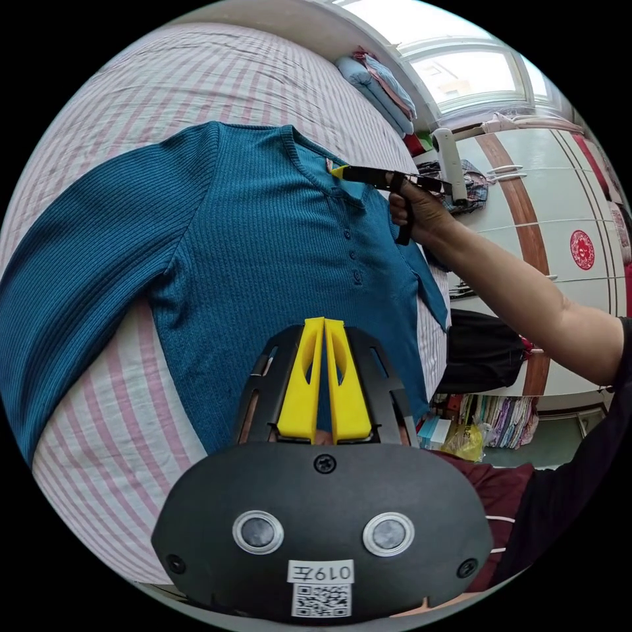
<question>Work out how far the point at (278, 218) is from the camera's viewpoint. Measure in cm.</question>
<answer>roughly 19.8 cm</answer>
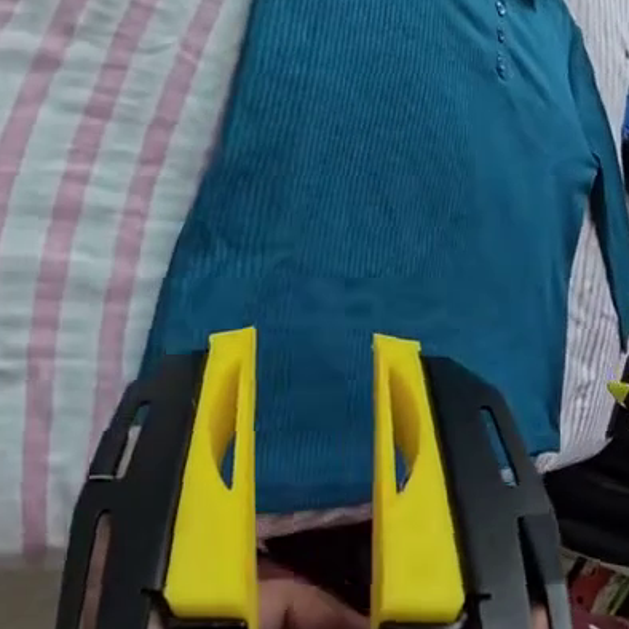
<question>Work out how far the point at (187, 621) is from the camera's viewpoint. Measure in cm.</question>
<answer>roughly 5.8 cm</answer>
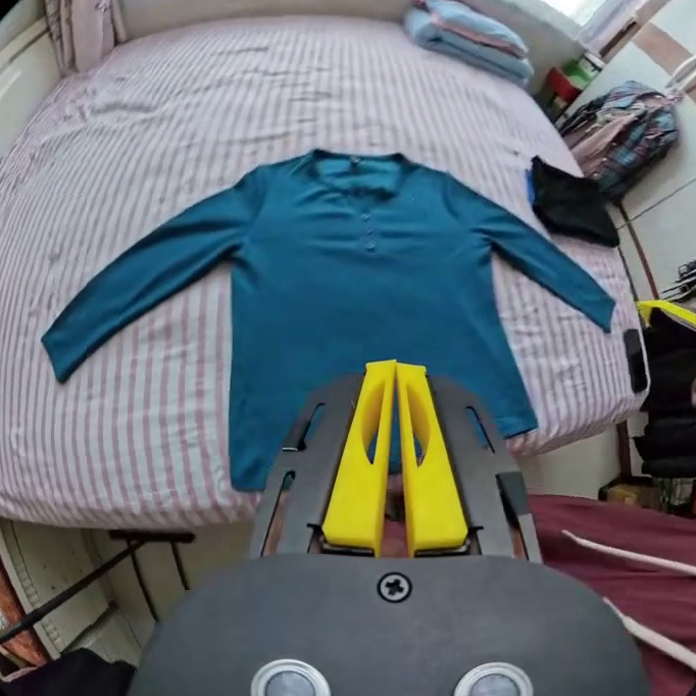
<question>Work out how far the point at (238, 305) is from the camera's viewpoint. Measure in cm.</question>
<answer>roughly 47.7 cm</answer>
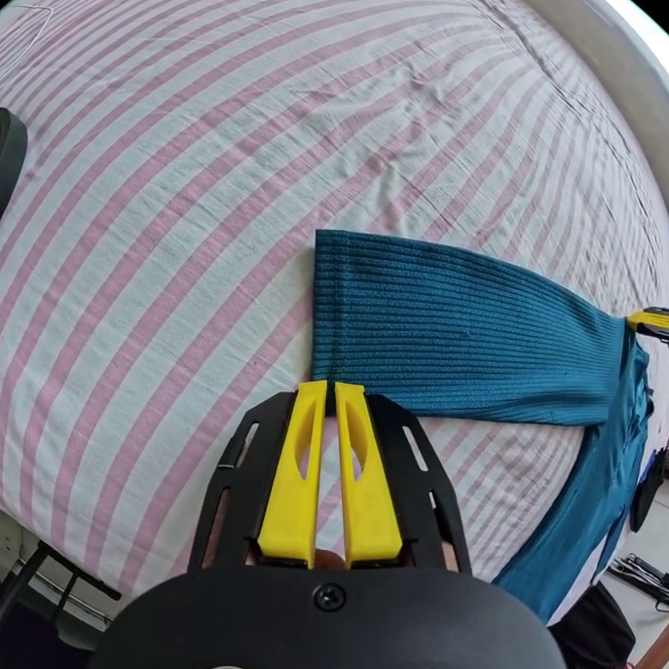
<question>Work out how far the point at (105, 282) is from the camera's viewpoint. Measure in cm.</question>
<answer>roughly 13.0 cm</answer>
